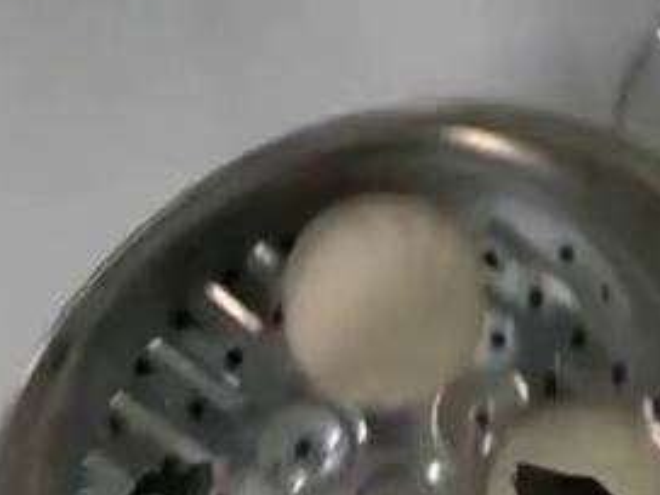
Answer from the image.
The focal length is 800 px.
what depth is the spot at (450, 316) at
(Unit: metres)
0.26 metres, roughly.
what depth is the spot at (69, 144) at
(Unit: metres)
0.42 metres, roughly.
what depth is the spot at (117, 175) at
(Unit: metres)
0.42 metres, roughly.
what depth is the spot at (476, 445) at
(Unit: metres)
0.31 metres, roughly.
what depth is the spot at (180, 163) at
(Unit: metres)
0.43 metres, roughly.
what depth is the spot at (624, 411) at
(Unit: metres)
0.32 metres, roughly.
